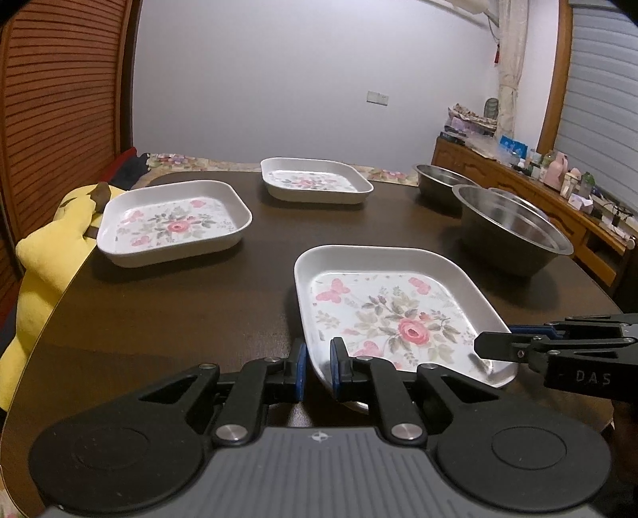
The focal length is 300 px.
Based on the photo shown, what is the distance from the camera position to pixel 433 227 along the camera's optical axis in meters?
0.368

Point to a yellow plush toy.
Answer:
(52,255)

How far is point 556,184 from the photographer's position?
130.0 centimetres

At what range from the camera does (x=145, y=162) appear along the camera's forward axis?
1.081m

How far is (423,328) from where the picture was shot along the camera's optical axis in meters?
0.199

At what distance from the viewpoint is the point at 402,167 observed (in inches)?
91.53

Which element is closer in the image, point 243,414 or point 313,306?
point 243,414

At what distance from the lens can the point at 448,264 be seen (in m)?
0.241

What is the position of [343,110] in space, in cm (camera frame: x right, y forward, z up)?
(14.8, 197.8, 123.2)

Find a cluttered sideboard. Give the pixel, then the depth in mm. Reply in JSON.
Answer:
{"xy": [538, 191], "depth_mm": 1248}

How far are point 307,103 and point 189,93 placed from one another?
2.872 feet

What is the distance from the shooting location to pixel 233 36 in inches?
58.25

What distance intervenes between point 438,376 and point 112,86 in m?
1.351

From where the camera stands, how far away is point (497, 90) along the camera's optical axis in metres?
1.841

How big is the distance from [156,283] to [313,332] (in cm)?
12.8

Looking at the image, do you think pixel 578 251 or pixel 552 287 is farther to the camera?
pixel 578 251

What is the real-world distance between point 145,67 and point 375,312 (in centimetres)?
238.1

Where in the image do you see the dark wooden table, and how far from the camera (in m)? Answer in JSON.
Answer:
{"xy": [179, 318], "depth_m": 0.180}

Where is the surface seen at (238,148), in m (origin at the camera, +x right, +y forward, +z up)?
(-0.638, 2.006, 0.942)

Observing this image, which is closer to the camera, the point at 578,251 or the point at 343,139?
the point at 578,251
